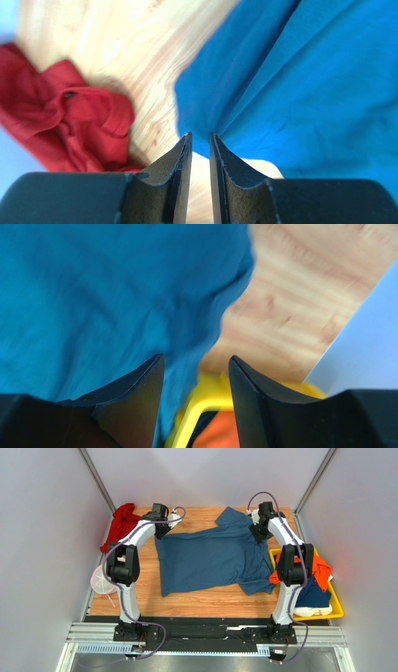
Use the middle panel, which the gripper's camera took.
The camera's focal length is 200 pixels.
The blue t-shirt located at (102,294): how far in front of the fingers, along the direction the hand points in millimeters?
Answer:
63 mm
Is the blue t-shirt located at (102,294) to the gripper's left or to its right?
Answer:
Left
